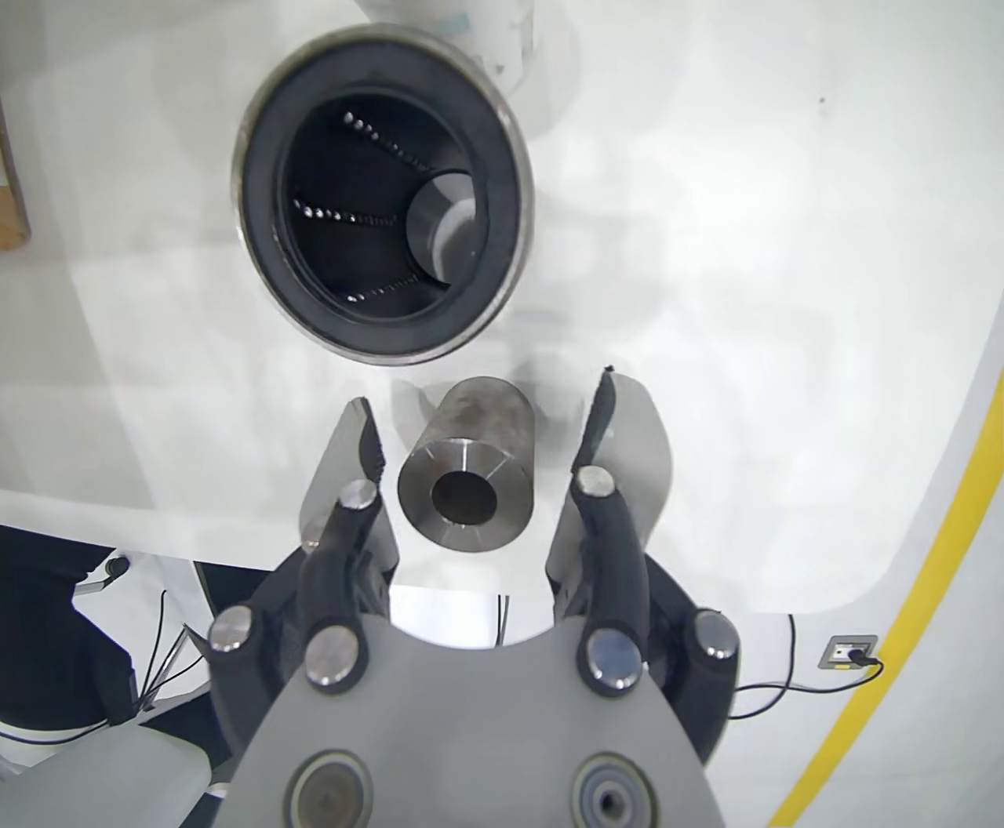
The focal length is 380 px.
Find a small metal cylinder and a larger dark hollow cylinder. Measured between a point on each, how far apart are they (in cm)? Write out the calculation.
Small metal cylinder: pixel (468, 487), depth ~ 10.2 cm
Larger dark hollow cylinder: pixel (380, 195), depth ~ 10.2 cm
Difference in the image plane ~ 8.4 cm
Depth difference = 10.2 - 10.2 = 0.0 cm
Distance = sqrt(difference in the image plane**2 + depth difference**2) = sqrt(8.4**2 + 0.0**2) = 8.4 cm
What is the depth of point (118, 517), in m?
0.202
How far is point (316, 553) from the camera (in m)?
0.077
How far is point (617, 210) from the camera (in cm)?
11.3
